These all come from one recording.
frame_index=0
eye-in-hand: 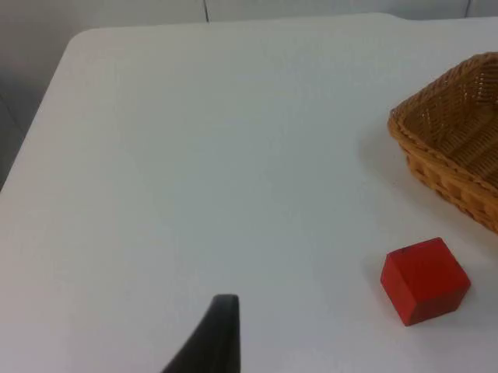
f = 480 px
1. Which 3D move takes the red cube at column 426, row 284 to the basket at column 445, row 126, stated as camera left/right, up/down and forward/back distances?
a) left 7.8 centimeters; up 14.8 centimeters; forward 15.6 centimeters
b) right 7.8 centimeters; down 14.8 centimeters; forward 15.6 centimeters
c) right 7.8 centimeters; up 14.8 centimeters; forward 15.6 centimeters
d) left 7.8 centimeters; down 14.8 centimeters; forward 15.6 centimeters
c)
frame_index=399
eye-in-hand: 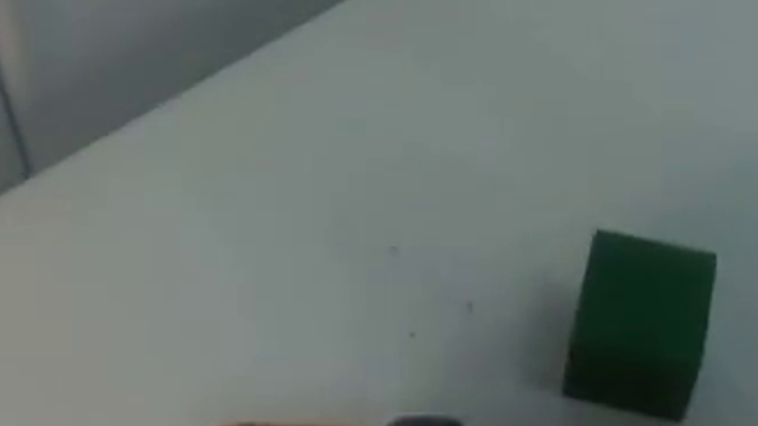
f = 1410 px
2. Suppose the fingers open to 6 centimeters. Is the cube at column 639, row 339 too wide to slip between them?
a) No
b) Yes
a)
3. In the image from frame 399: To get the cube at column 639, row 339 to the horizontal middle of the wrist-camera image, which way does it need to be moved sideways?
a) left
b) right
a)
